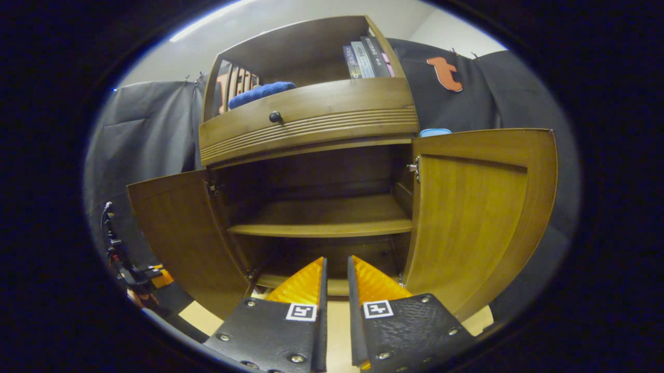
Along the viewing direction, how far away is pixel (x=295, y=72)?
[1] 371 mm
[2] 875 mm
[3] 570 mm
[3] 570 mm
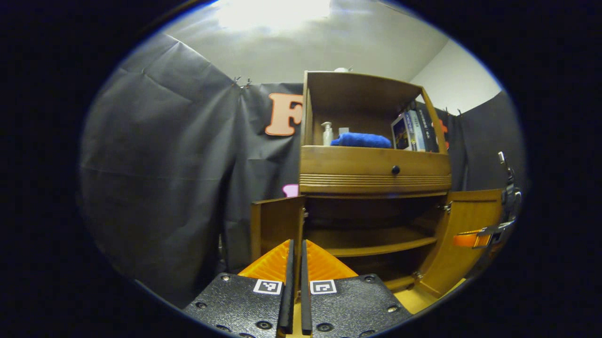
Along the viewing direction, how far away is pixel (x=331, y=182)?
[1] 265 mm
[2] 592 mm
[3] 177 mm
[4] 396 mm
[4] 396 mm
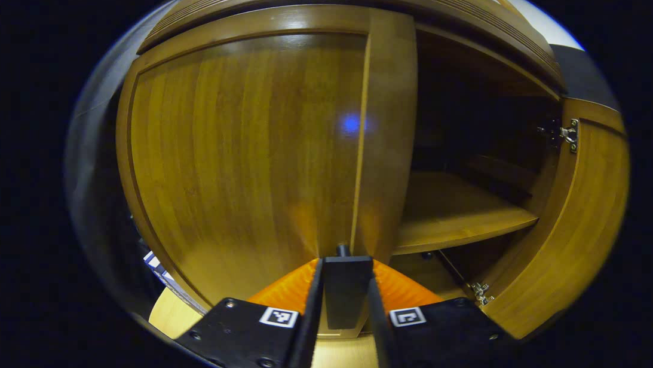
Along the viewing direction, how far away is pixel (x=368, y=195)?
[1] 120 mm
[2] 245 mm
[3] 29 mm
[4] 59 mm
[1] 120 mm
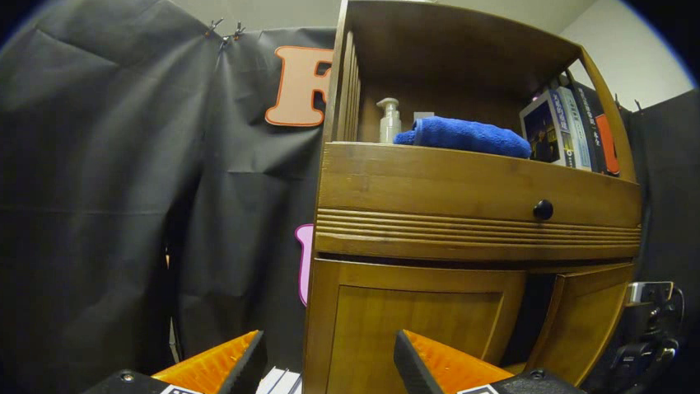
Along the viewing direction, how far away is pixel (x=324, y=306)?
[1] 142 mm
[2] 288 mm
[2] 288 mm
